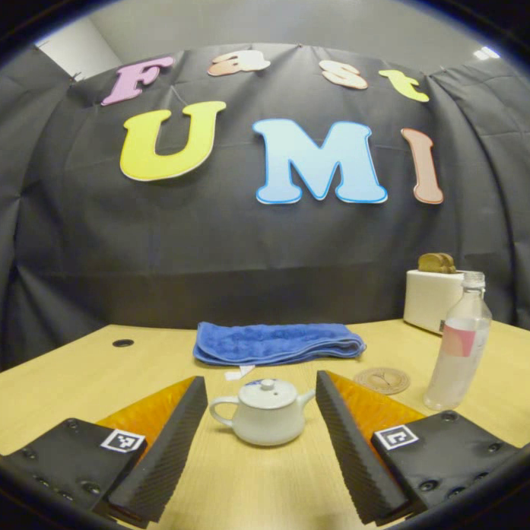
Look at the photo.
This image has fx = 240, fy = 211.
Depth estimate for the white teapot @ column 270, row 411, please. 20.5 centimeters
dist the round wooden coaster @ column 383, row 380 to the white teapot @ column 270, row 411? 22.9 centimeters
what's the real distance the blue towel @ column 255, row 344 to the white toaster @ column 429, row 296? 44.9 centimeters
